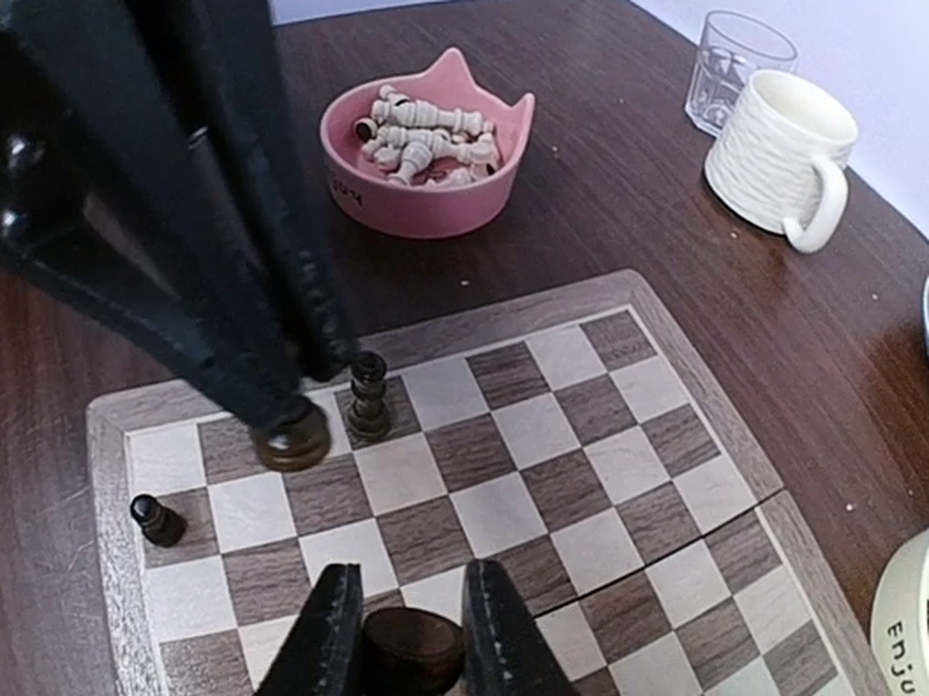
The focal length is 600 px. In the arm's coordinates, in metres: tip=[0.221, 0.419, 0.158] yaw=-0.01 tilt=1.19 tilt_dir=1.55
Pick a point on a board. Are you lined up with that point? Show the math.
Board: pixel (566, 444)
Going straight down, the gripper lands at: (411, 592)
Offset right in the picture ~ 0.071 m
Offset up in the picture ~ 0.090 m
Picture right, in the arm's axes = (cos(yaw), sin(yaw)) = (cos(-0.01), sin(-0.01)) = (1.000, -0.010)
Picture up, in the arm's axes = (-sin(yaw), cos(yaw)) = (0.010, 1.000)
Move = offset right * picture right + offset up * picture up = 0.071 * (1.000, -0.010) + 0.090 * (0.010, 1.000) = (0.072, 0.089) m
Goal = tip + move = (0.221, 0.419) + (0.072, 0.089) = (0.293, 0.508) m
Length of the move = sqrt(0.072**2 + 0.089**2) = 0.114 m
Lined up (within 0.02 m)? 0.114 >= 0.02, so no
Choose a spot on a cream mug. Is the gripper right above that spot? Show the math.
Cream mug: pixel (778, 154)
Going straight down, the gripper lands at: (411, 592)
Offset right in the picture ~ 0.248 m
Offset up in the picture ~ 0.264 m
Picture right, in the arm's axes = (cos(yaw), sin(yaw)) = (cos(-0.01), sin(-0.01)) = (1.000, -0.010)
Picture up, in the arm's axes = (-sin(yaw), cos(yaw)) = (0.010, 1.000)
Move = offset right * picture right + offset up * picture up = 0.248 * (1.000, -0.010) + 0.264 * (0.010, 1.000) = (0.251, 0.262) m
Goal = tip + move = (0.221, 0.419) + (0.251, 0.262) = (0.472, 0.681) m
Length of the move = sqrt(0.251**2 + 0.262**2) = 0.363 m
Lined up (within 0.02 m)? 0.363 >= 0.02, so no
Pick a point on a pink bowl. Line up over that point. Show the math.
Pink bowl: pixel (411, 214)
Going straight down, the gripper lands at: (411, 592)
Offset right in the picture ~ 0.007 m
Offset up in the picture ~ 0.234 m
Picture right, in the arm's axes = (cos(yaw), sin(yaw)) = (cos(-0.01), sin(-0.01)) = (1.000, -0.010)
Picture up, in the arm's axes = (-sin(yaw), cos(yaw)) = (0.010, 1.000)
Move = offset right * picture right + offset up * picture up = 0.007 * (1.000, -0.010) + 0.234 * (0.010, 1.000) = (0.009, 0.234) m
Goal = tip + move = (0.221, 0.419) + (0.009, 0.234) = (0.230, 0.653) m
Length of the move = sqrt(0.009**2 + 0.234**2) = 0.234 m
Lined up to begin with (within 0.02 m)? 0.234 >= 0.02, so no
